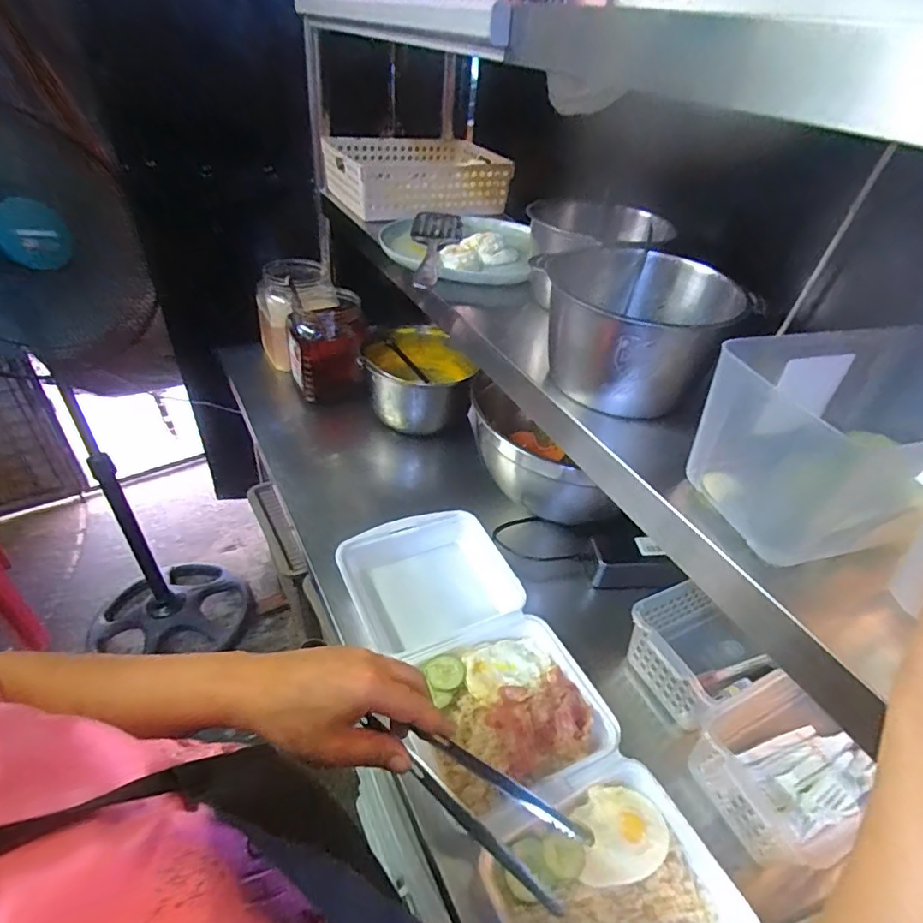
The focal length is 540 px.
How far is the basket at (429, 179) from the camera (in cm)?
95.6
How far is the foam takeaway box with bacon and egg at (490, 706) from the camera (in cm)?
60.3
